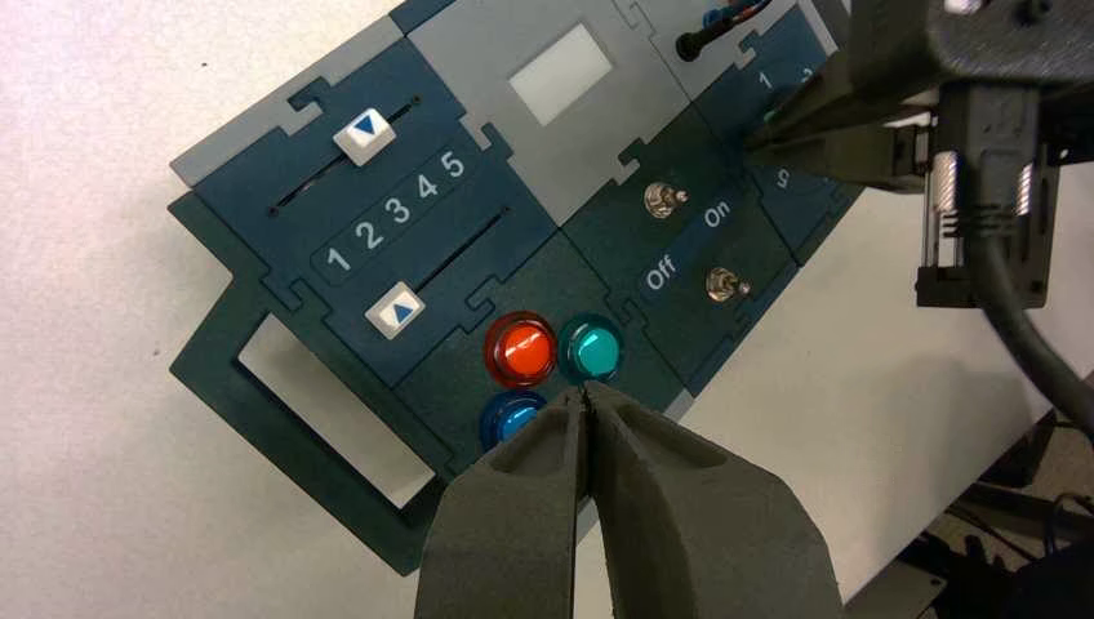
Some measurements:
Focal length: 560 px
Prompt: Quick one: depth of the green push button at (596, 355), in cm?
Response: 24.2 cm.

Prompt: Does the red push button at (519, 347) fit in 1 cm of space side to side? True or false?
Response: False.

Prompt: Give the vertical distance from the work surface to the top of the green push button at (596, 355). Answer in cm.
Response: 9.6 cm.

